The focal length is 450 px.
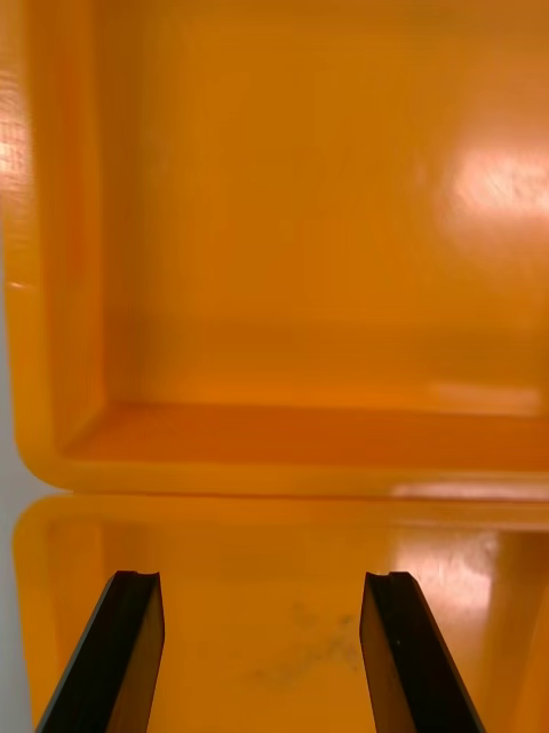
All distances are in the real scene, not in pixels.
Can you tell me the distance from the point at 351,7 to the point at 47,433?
0.241 m

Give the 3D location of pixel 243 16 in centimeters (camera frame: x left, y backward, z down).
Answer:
(1.0, -21.1, -16.5)

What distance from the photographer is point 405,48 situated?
21.7cm

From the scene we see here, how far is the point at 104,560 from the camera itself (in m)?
0.282

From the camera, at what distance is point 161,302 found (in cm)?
24.3

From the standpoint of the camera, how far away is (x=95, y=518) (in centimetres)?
20.2

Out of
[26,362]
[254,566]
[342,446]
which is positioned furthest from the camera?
[254,566]

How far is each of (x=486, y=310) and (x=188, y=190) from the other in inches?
6.89

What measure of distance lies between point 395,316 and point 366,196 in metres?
0.066

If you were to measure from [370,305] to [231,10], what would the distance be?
157 mm

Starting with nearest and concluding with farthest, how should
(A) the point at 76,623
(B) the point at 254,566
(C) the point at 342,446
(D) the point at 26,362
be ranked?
(D) the point at 26,362 < (C) the point at 342,446 < (A) the point at 76,623 < (B) the point at 254,566

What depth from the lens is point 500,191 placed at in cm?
23.5

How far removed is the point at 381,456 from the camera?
0.216m

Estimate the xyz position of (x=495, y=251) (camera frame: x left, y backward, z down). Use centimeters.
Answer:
(-12.5, -24.3, -6.2)

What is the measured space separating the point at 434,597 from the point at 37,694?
0.795 ft

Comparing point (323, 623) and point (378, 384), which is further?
point (323, 623)

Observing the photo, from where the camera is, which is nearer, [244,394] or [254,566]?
[244,394]

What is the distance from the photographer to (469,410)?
0.268m

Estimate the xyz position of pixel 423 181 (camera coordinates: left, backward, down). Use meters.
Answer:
(-0.082, -0.232, -0.095)

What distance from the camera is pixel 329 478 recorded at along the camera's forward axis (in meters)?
0.204

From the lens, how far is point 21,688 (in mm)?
310

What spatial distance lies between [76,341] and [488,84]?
24.0 centimetres

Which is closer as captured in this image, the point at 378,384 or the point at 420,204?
the point at 420,204
